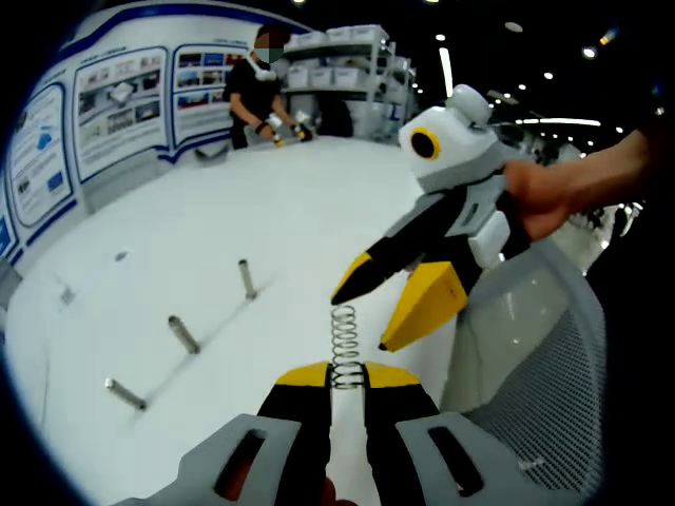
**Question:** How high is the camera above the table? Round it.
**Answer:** 22 cm

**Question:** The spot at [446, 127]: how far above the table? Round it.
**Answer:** 22 cm

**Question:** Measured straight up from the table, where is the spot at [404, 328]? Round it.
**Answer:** 13 cm

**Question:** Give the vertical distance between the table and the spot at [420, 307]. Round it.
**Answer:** 14 cm

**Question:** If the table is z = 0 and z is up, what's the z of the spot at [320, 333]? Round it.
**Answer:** 0 cm

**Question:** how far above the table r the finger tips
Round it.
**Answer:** 10 cm

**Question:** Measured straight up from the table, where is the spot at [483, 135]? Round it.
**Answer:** 22 cm

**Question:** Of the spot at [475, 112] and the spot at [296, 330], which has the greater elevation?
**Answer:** The spot at [475, 112]

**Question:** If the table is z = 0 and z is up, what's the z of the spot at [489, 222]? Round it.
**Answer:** 18 cm

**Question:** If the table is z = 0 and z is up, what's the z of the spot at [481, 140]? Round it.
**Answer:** 22 cm

